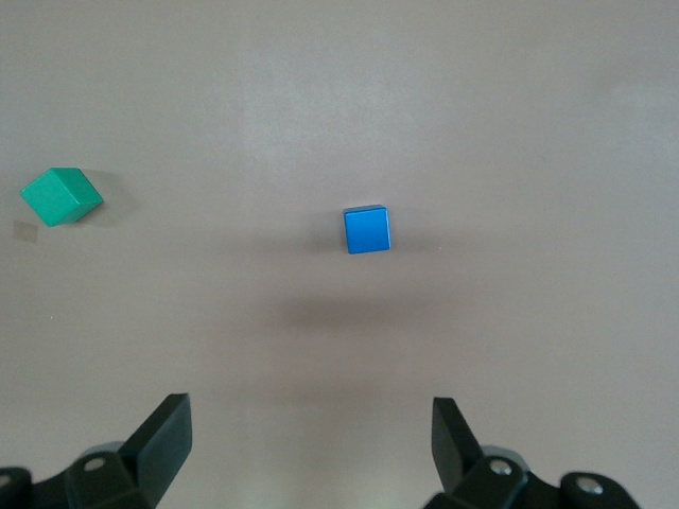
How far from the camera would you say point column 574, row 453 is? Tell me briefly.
The depth is 60.4cm.
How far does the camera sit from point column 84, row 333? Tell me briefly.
I'd estimate 54.7cm.
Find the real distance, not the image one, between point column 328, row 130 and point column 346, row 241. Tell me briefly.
It's about 13.8cm.
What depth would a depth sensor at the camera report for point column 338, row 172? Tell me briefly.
Estimated at 50.8cm.
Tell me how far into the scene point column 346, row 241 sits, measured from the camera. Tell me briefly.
About 52.7cm from the camera.
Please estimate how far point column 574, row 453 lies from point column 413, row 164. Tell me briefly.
About 49.0cm, straight-line.
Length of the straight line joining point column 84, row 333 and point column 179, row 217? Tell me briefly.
approx 21.1cm
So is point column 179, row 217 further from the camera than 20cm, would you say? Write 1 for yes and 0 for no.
1
